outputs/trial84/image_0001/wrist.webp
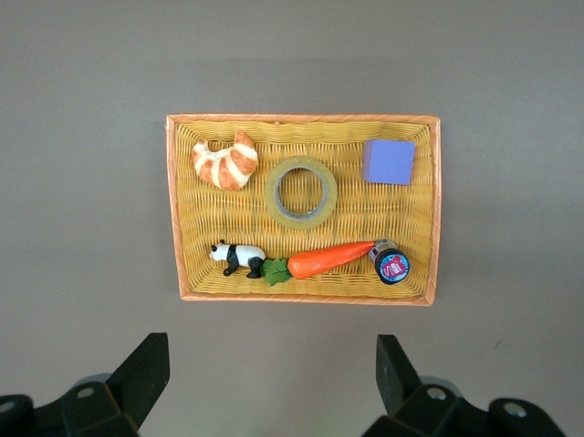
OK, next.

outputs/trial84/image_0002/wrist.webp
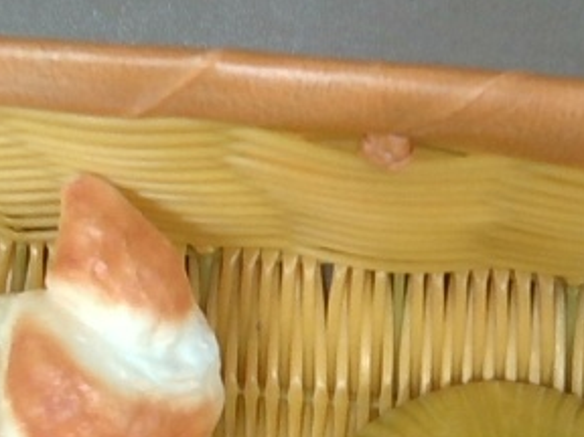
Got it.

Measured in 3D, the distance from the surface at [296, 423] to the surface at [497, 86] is 10.3 centimetres.
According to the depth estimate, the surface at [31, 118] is 14.2 centimetres from the camera.
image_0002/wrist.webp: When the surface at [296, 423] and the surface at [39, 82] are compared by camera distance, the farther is the surface at [296, 423].
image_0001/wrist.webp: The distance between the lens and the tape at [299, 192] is 58.2 centimetres.
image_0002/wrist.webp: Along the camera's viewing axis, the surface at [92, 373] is 15.1 centimetres out.
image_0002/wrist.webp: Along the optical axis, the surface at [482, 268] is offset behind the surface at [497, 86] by 5.9 centimetres.
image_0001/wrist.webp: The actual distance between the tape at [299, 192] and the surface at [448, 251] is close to 26.6 centimetres.
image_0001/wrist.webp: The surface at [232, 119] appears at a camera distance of 51.1 centimetres.
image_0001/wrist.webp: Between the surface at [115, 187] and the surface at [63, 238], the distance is 13.4 centimetres.
